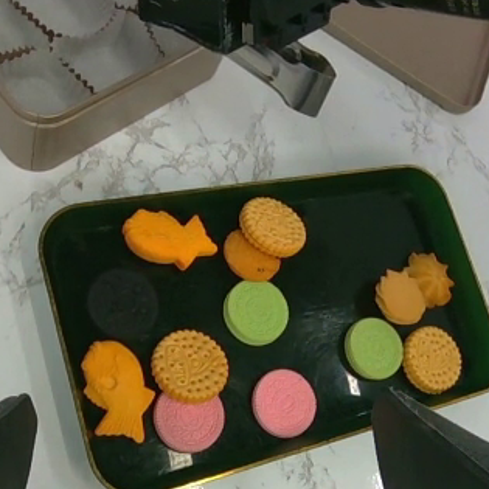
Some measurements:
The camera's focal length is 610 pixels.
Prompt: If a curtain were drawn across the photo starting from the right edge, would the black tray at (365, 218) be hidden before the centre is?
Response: yes

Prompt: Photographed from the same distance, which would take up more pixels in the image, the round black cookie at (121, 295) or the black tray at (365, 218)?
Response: the black tray

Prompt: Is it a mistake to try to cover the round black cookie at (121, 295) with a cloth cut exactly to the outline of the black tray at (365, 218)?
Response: no

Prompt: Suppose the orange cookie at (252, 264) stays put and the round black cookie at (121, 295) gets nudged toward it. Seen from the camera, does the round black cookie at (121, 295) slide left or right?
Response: right

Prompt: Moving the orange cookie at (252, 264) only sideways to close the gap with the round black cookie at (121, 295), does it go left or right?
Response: left

